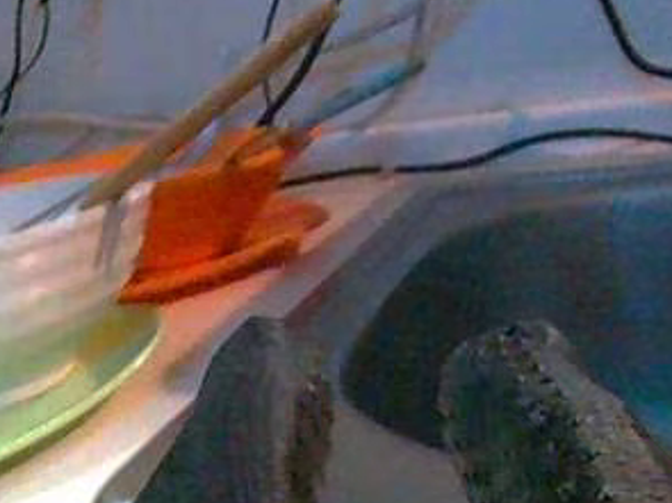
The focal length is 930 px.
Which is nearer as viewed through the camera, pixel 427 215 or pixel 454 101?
pixel 427 215

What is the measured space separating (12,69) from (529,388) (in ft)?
2.459

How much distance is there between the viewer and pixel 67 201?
0.382m

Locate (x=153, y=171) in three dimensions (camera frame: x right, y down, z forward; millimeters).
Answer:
(-63, -27, 314)

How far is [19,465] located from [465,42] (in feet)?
1.507

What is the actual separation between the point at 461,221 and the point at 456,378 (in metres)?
0.437

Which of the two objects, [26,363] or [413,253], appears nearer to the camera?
[26,363]

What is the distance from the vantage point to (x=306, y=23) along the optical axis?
28.1 centimetres

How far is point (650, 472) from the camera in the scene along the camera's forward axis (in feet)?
0.234

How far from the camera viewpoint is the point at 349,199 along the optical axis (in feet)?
1.997

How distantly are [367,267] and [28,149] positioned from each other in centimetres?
42.9

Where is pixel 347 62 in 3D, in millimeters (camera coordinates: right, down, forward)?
(8, -135, 666)

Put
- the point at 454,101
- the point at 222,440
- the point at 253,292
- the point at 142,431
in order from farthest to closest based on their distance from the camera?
1. the point at 454,101
2. the point at 253,292
3. the point at 142,431
4. the point at 222,440

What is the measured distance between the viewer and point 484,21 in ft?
2.086

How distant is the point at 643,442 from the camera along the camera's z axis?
7.6cm

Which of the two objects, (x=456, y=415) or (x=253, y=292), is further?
(x=253, y=292)

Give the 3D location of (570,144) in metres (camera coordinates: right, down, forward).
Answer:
(0.160, -0.073, 0.630)

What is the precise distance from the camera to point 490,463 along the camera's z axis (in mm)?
89

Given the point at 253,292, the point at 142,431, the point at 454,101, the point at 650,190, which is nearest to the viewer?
the point at 142,431

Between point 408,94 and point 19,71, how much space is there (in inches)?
12.92

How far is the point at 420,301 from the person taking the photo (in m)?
0.461

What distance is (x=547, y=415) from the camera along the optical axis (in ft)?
0.260

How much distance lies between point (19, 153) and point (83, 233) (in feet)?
1.718
